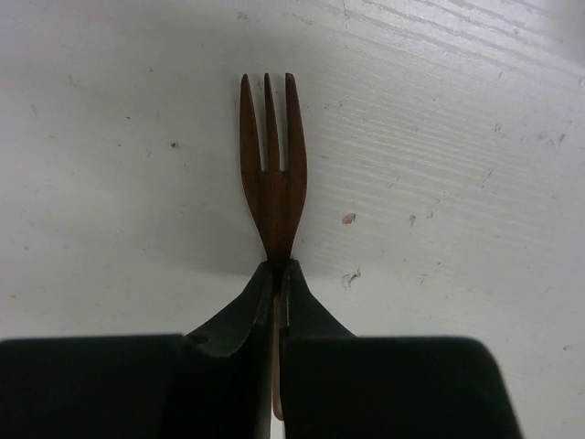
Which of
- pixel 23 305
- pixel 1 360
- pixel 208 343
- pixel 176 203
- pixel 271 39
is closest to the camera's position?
pixel 1 360

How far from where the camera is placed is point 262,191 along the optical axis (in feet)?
0.44

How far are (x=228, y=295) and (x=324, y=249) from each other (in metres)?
0.05

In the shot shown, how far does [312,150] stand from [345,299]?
0.07 m

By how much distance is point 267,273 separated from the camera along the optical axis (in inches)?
4.92

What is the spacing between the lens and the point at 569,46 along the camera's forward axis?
11.2 cm

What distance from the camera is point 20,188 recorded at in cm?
13.9

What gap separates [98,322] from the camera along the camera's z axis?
0.549ft

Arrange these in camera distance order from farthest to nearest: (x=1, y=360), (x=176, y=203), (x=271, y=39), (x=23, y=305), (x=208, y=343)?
(x=23, y=305), (x=176, y=203), (x=271, y=39), (x=208, y=343), (x=1, y=360)

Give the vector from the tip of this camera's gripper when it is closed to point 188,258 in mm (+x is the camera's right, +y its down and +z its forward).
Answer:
(-39, -4, 1)

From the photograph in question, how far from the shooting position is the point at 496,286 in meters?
0.15

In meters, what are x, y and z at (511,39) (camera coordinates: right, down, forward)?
(0.068, -0.057, 0.112)

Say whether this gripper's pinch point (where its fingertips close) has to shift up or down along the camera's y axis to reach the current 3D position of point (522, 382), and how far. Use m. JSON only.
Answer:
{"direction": "down", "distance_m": 0.060}

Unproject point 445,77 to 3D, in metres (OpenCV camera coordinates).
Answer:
(0.049, -0.047, 0.117)

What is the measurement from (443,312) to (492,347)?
3.3 centimetres

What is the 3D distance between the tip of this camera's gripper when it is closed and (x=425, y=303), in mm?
65

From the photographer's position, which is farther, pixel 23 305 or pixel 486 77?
pixel 23 305

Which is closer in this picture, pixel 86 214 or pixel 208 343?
pixel 208 343

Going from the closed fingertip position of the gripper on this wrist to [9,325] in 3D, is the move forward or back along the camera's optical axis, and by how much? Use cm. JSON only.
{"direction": "forward", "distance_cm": 2.1}

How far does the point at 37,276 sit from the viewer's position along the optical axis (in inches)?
6.17

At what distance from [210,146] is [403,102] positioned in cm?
6.9

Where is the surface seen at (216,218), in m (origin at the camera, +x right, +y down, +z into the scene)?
(-0.031, -0.002, 0.142)

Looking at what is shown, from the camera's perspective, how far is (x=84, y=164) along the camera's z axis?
134 millimetres

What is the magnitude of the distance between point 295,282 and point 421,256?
2.39 inches

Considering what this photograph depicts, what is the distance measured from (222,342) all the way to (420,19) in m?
0.11

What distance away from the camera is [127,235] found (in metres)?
0.15

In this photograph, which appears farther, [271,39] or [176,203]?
[176,203]
